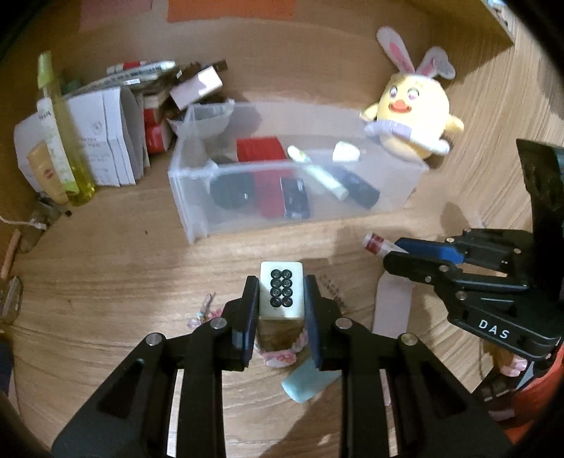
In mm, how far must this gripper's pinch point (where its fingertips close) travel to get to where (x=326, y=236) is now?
94

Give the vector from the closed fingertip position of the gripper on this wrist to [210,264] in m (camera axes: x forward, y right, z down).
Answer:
(0.043, -0.060, -0.004)

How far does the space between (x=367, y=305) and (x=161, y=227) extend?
8.07 inches

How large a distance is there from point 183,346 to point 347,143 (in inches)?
13.72

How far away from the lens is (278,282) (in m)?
0.115

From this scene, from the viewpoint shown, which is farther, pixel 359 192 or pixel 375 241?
pixel 359 192

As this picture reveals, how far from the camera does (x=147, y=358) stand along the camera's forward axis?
0.052 m

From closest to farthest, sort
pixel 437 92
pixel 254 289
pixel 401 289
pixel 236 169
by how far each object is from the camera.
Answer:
pixel 254 289 < pixel 236 169 < pixel 401 289 < pixel 437 92

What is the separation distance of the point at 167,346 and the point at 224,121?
26.5 centimetres

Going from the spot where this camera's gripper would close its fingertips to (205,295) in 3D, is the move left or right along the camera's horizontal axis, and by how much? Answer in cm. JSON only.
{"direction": "left", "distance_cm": 5.9}

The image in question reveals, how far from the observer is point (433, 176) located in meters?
0.344

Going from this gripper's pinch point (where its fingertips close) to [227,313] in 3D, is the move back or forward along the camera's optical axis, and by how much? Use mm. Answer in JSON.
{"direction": "back", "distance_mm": 43}

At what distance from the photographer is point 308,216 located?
210 millimetres

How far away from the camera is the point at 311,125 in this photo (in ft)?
0.953

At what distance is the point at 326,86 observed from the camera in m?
0.341

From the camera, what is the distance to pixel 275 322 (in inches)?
4.17

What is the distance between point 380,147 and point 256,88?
230 mm

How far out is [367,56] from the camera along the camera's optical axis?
297 mm

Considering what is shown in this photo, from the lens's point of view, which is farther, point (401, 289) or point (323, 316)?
point (401, 289)

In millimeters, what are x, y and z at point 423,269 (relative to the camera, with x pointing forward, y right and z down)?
(119, 93, 27)

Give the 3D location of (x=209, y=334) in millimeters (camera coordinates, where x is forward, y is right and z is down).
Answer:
(69, -27, 39)

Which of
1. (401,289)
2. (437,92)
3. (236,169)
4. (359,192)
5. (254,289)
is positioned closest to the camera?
(254,289)

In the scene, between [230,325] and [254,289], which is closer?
[230,325]

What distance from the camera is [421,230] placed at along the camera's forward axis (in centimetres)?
23.3

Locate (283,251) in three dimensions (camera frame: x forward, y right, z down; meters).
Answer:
(0.192, 0.002, 0.020)

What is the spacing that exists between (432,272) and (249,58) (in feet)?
1.247

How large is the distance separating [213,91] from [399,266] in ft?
1.033
